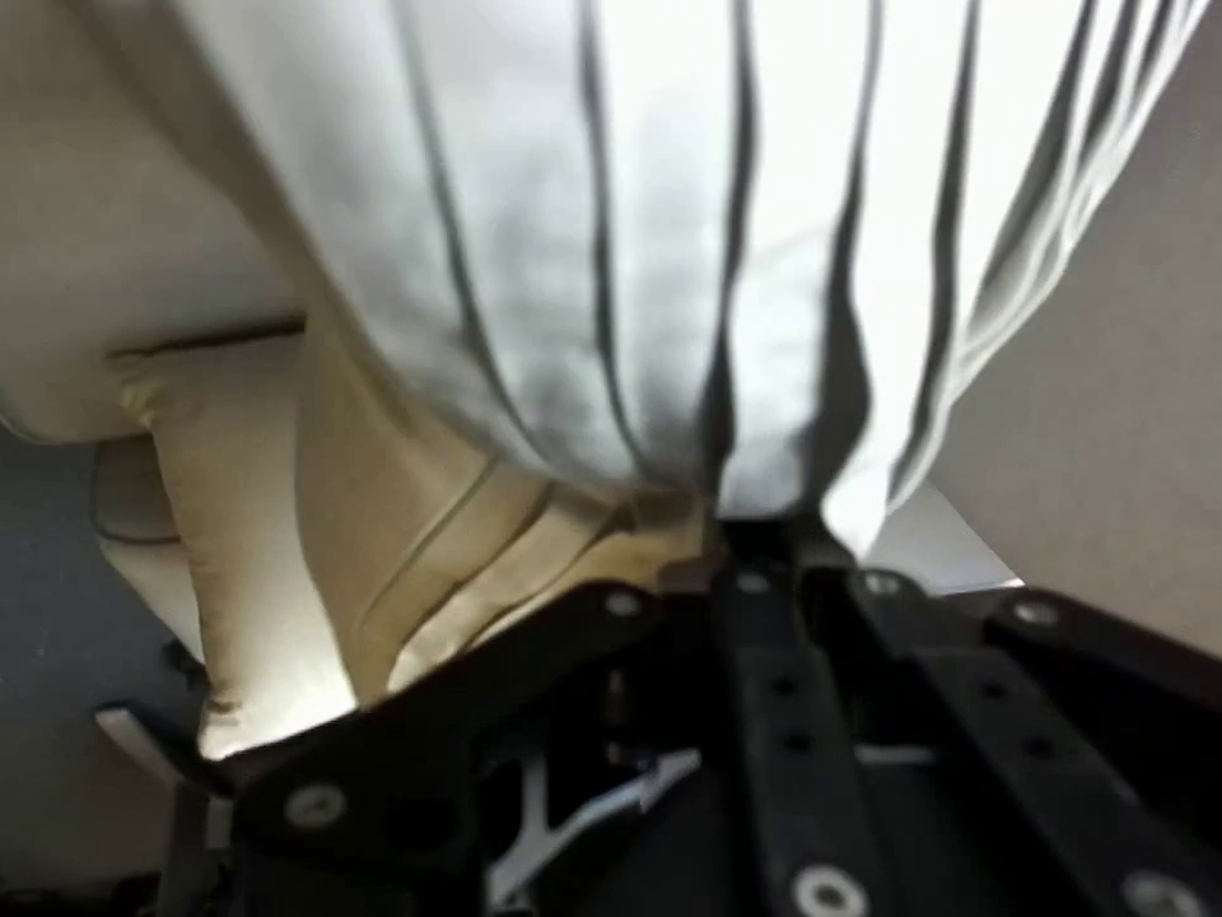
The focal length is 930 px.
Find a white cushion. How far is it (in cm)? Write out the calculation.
Pixel: (209, 396)
Opposite edges: (208, 346), (266, 743)
Size in pixels = √((266 - 208)² + (743 - 346)²) = 401 px
Physical size ≈ 24.8 cm
Depth = focal length × physical size / size in pixels = 930 × 24.8 / 401 = 57.5 cm
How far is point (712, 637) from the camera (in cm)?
11.6
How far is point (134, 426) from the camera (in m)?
0.646
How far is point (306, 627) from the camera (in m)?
0.562
